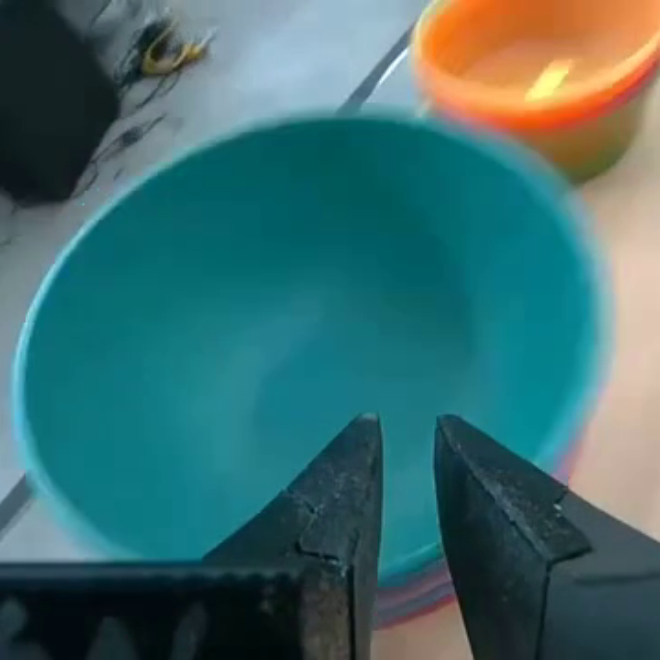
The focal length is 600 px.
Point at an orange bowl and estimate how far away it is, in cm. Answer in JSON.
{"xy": [541, 54], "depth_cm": 32.5}
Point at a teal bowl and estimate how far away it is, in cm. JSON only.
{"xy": [310, 330], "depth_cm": 24.3}
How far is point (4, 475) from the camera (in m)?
1.635
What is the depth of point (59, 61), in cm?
217.3
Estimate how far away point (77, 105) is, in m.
2.262
